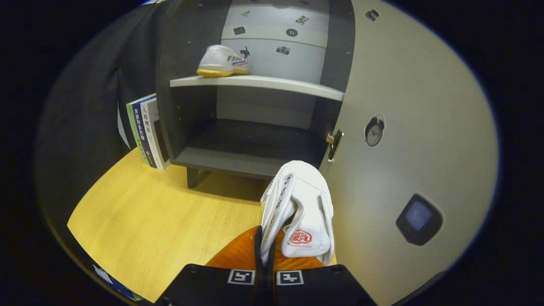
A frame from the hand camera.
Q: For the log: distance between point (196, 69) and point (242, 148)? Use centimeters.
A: 26.6 cm
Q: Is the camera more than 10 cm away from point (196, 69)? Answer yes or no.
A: yes
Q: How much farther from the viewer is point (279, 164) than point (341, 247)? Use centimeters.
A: 18.2 cm
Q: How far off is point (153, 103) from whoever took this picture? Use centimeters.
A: 32.0 cm
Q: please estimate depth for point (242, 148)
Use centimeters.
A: 39.0 cm
